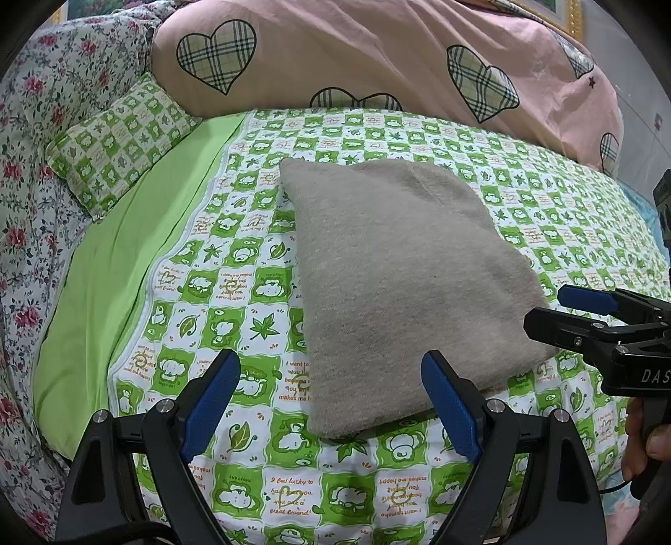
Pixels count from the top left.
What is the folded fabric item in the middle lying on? A green-and-white patterned sheet
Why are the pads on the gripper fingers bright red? They aren't red; they're blue.
Determine whether the spot at pixel x=339, y=113 is located at a distance greater than 45 in from the camera. Nope
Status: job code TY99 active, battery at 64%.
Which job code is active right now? TY99
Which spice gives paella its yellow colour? Saffron
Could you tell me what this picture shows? Black gripper arms with blue pads reach over a folded grey-beige fabric item lying on a patterned green-and-white sheet, with a small pillow and other printed fabrics around it.
I need to know which of the spot at pixel x=201, y=443 and the green-and-white checked bedsheet @ x=251, y=260 is farther from the camera. green-and-white checked bedsheet @ x=251, y=260
